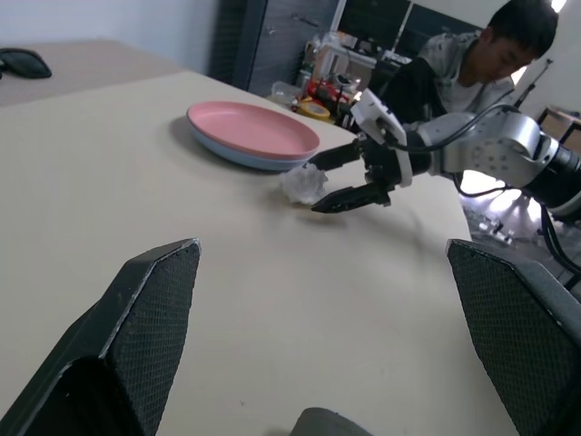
pixel (287, 203) depth estimate:
42.1cm
the person at (473, 64) depth estimate:
104.3cm
pixel (267, 112) depth estimate:
59.5cm
pixel (379, 103) depth estimate:
33.9cm
